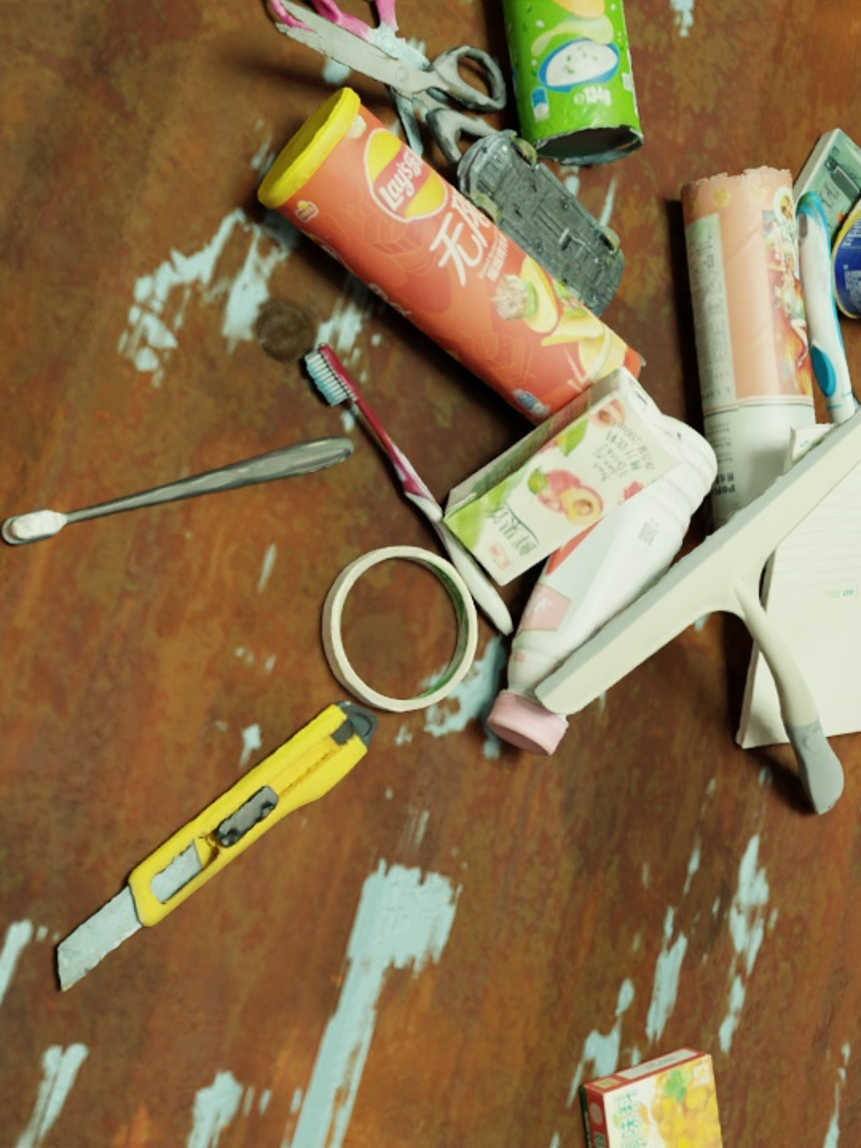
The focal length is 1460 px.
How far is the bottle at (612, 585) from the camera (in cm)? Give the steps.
Edges: (694, 429), (499, 738)
True size across the view ≈ 20.2 cm
Apparent size = √((694 - 499)² + (738 - 429)²) = 365 px
Depth = focal length × true size / apparent size = 1460 × 20.2 / 365 = 80.8 cm
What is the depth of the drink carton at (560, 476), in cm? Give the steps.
Edges: (465, 548), (656, 405)
True size across the view ≈ 12.6 cm
Apparent size = √((656 - 465)² + (548 - 405)²) = 239 px
Depth = focal length × true size / apparent size = 1460 × 12.6 / 239 = 77.0 cm
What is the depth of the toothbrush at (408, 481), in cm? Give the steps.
Edges: (310, 350), (507, 634)
True size across the view ≈ 18.3 cm
Apparent size = √((507 - 310)² + (634 - 350)²) = 346 px
Depth = focal length × true size / apparent size = 1460 × 18.3 / 346 = 77.2 cm
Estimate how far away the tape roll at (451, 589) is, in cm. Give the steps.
Edges: (399, 545), (399, 713)
True size across the view ≈ 8.8 cm
Apparent size = 713 - 545 = 168 px
Depth = focal length × true size / apparent size = 1460 × 8.8 / 168 = 76.5 cm
